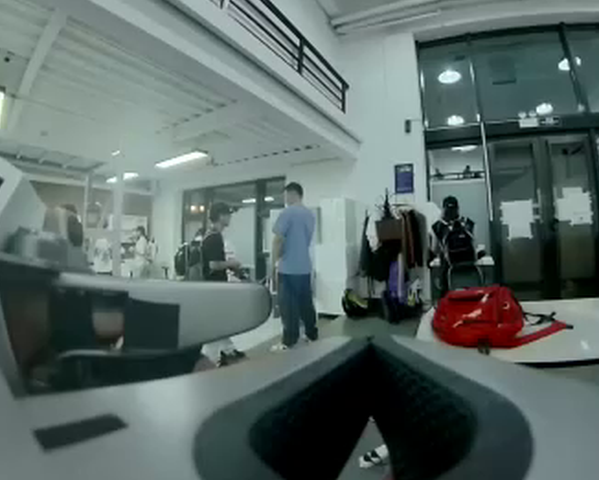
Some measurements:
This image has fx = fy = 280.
how far is point 520,258 from point 405,184 in real life
I need it in m. A rough figure will do. Tell me briefly.
Estimated: 2.0m.
How far away does point 443,111 sit from the point where this was shot, in m? A rough figure will do. Tell me briefly.
Approximately 3.6m.
Give me the range from the camera to point 405,184. I need it in m. A rough figure will do. Tell me briefly.
3.7m from the camera.
Is it more than 1m from the camera to point 590,103?
yep
